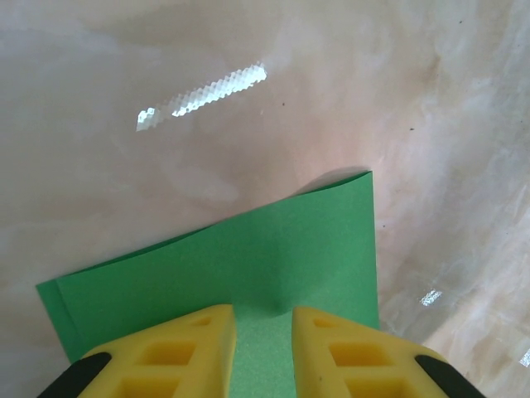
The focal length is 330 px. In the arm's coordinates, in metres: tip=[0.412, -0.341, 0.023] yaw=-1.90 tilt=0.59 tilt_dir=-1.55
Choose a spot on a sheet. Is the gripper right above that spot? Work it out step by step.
Sheet: at (274, 248)
Where the gripper would land: (254, 312)
Offset right in the image ≈ 0.006 m
Offset up in the image ≈ 0.019 m
Image right, in the arm's axes = (cos(yaw), sin(yaw)) = (cos(-1.90), sin(-1.90)) = (-0.323, -0.946)
Image up, in the arm's axes = (-sin(yaw), cos(yaw)) = (0.946, -0.323)
Move = offset right · image right + offset up · image up = 0.006 · (-0.323, -0.946) + 0.019 · (0.946, -0.323) = (0.016, -0.012) m
Goal = tip + move = (0.412, -0.341) + (0.016, -0.012) = (0.428, -0.353) m
Distance to move = √(0.016² + (-0.012)²) = 0.02000 m
Lined up (within 0.02 m)? 0.02000 ≥ 0.02, so no
